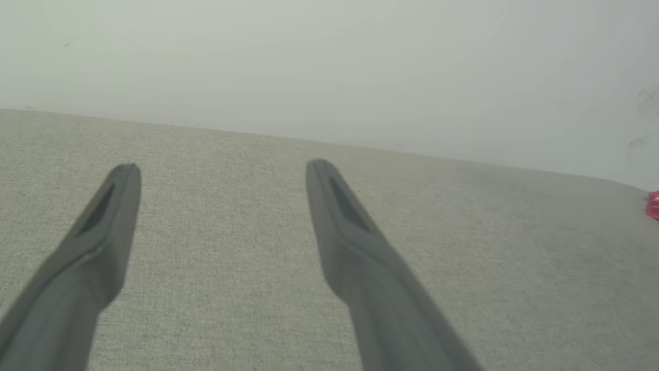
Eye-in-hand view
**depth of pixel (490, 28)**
28.5 in, roughly.

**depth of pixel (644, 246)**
20.1 in, roughly.

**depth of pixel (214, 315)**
10.4 in, roughly.

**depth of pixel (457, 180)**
21.4 in, roughly.

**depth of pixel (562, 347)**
13.2 in, roughly.

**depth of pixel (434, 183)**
20.5 in, roughly.

